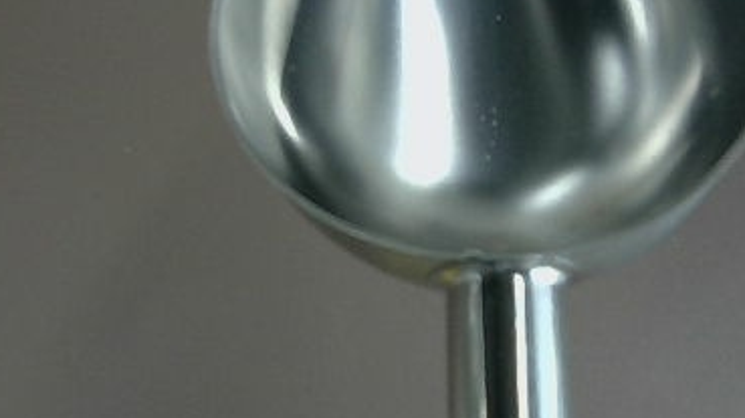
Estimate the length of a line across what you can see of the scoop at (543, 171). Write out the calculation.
Actual span: about 7.5 cm
Endpoints: (265, 171), (719, 171)
Apparent span = 719 - 265 = 454 px
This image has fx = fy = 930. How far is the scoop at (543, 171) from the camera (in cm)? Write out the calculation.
Distance from the camera = focal length * actual span / apparent span = 930 * 7.5 / 454 = 15.4 cm
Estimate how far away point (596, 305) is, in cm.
35.8
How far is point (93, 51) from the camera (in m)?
0.372
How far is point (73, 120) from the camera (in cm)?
36.7
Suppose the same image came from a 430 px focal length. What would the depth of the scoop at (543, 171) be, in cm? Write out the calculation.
Distance from the camera = focal length * actual span / apparent span = 430 * 7.5 / 454 = 7.1 cm
